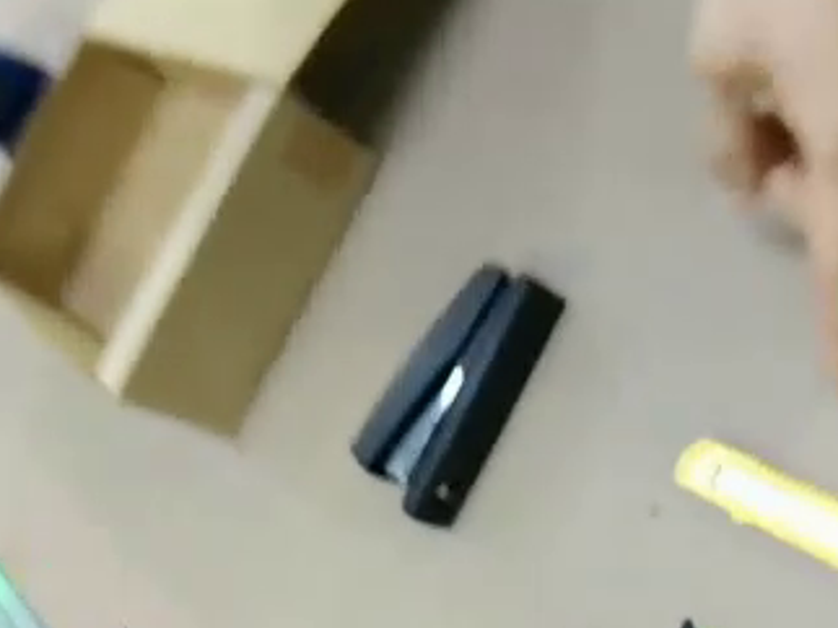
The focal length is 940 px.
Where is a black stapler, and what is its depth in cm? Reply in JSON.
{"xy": [431, 432], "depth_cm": 42.1}
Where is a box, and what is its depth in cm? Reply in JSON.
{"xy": [167, 115], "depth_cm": 65.9}
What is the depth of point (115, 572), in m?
0.56
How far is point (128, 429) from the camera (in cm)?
58.5
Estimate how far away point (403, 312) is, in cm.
48.4
